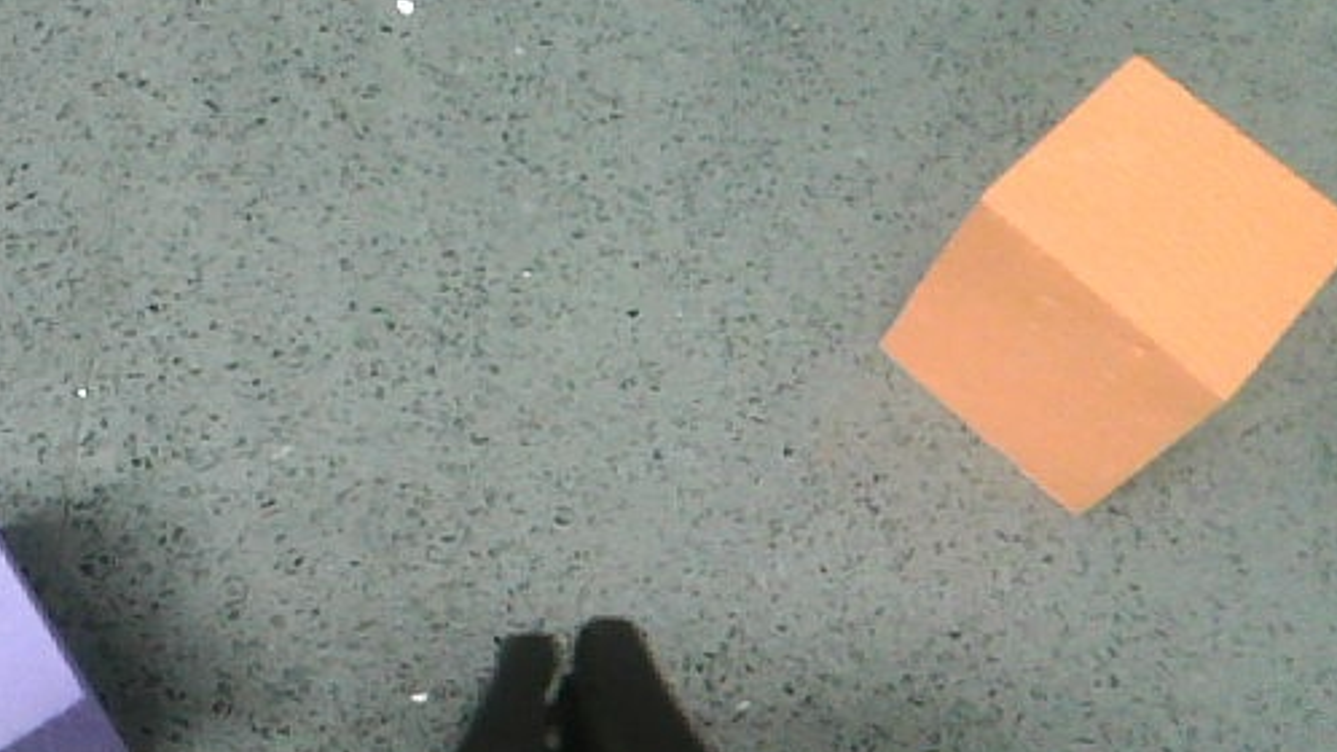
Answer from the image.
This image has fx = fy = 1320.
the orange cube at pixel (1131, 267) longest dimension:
83 millimeters.
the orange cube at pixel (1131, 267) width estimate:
59 millimeters.
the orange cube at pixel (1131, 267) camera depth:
262 millimeters.
